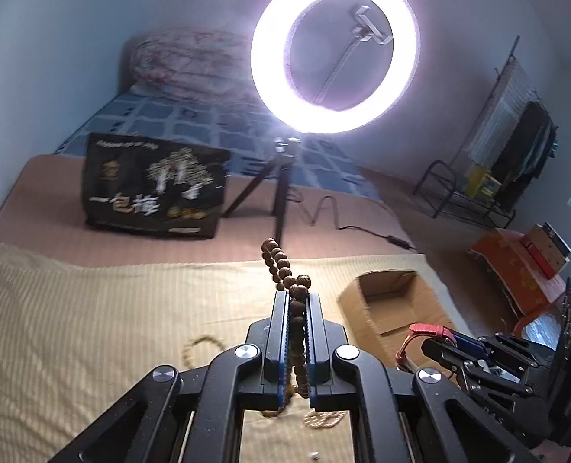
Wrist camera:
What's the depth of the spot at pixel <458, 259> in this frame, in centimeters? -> 146.1 cm
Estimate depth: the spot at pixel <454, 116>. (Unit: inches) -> 70.3 in
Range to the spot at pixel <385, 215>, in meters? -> 0.745 m
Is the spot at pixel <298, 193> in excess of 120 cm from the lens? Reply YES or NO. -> NO
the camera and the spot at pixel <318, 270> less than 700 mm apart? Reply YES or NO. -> YES
